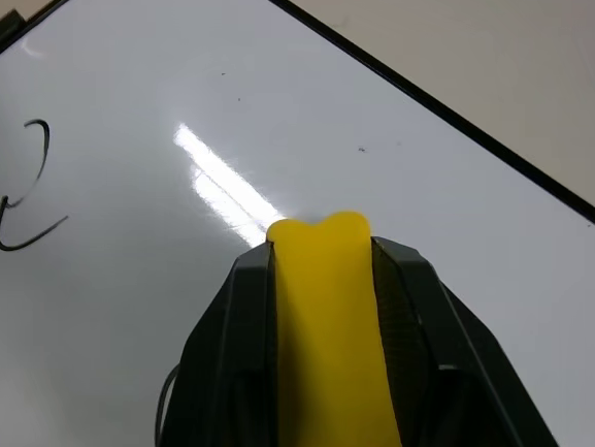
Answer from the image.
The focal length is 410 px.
the yellow eraser @ (x=329, y=363) to the spot at pixel (x=343, y=354) straight line - 0.4 cm
the spot at pixel (x=442, y=105) or the yellow eraser @ (x=329, y=363) farther away - the spot at pixel (x=442, y=105)
the spot at pixel (x=287, y=194) rearward offset from the spot at pixel (x=334, y=363) - 4.5 cm
